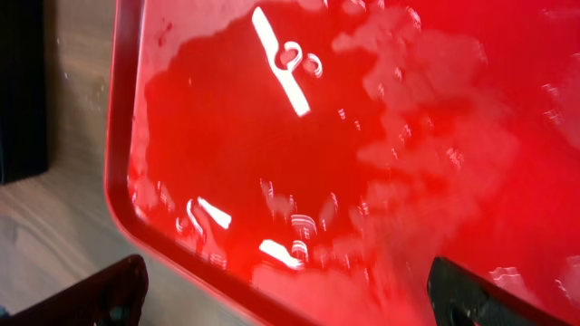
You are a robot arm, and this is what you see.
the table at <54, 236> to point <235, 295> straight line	28.8 cm
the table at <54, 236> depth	36.1 cm
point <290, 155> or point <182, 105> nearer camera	point <290, 155>
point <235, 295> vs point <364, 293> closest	point <364, 293>
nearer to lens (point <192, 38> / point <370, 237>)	point <370, 237>
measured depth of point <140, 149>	25.7 cm
